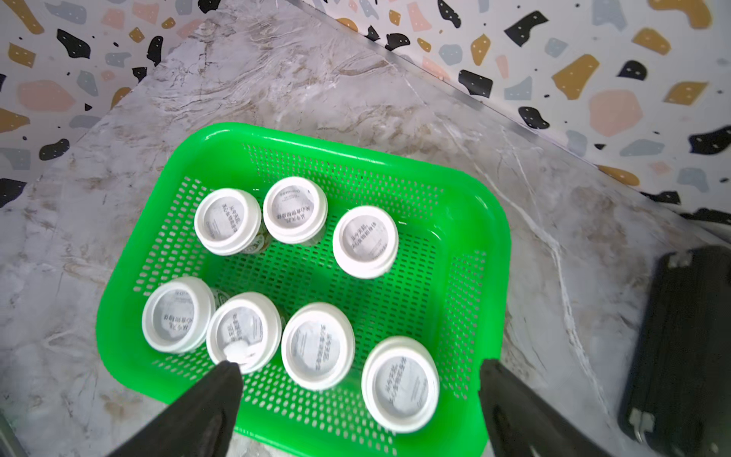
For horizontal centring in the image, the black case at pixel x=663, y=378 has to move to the left.
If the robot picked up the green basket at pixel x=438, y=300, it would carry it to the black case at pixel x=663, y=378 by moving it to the right in the frame.
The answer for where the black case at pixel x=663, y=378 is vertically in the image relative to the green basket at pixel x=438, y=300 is down.
